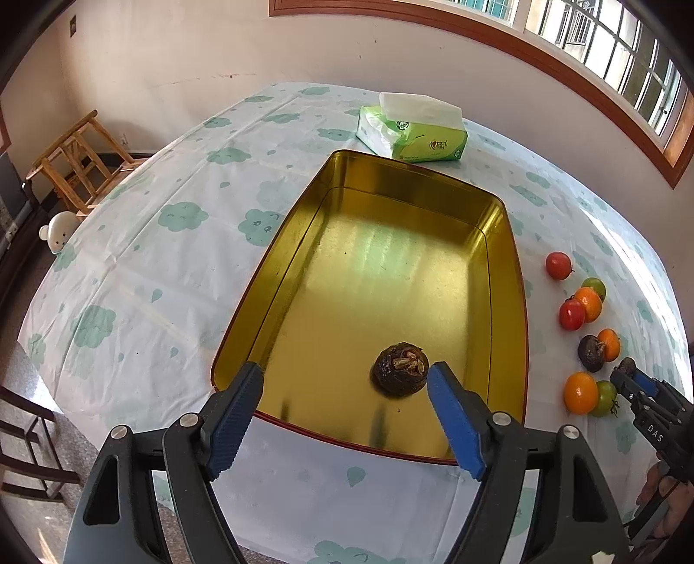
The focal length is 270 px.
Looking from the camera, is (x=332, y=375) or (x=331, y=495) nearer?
(x=331, y=495)

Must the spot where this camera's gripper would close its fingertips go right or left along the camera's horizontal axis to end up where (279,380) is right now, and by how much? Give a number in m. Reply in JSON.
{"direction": "left", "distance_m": 0.043}

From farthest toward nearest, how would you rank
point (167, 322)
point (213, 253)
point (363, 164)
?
1. point (363, 164)
2. point (213, 253)
3. point (167, 322)

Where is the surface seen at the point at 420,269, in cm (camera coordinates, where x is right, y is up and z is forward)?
(6.5, 2.2, 22.5)

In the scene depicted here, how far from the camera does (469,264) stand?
9.25 inches

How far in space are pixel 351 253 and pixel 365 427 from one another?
0.460ft

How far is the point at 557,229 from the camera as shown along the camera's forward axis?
29.3cm

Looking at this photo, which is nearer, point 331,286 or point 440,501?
point 440,501

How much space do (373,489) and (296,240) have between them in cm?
19.2

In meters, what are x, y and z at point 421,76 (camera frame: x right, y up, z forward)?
(0.225, 0.643, 0.566)

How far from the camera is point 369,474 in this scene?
14.0 cm

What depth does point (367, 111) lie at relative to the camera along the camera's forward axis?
0.298 meters

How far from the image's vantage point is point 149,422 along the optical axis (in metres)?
0.137

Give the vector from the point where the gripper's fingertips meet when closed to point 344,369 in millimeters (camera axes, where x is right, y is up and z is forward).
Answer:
(0, -15, 44)

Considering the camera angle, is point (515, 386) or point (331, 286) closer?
point (515, 386)

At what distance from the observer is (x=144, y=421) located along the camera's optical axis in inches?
5.35

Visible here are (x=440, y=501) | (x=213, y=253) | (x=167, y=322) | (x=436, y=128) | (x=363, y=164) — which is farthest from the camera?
(x=436, y=128)

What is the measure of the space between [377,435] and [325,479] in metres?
0.044

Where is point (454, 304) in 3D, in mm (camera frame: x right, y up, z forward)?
(92, -8, 210)

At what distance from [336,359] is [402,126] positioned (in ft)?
0.924

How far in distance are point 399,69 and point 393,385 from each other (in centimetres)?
84.6

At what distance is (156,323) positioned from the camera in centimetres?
17.6

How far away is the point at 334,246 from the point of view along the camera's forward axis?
9.01 inches

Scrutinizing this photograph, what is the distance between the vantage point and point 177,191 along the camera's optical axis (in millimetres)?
263

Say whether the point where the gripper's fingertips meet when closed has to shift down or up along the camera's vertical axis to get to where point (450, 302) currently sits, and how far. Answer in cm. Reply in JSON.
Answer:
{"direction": "up", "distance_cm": 2.8}

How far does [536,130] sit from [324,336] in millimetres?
870

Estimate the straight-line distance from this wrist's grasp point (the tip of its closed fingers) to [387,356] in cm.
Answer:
4.0
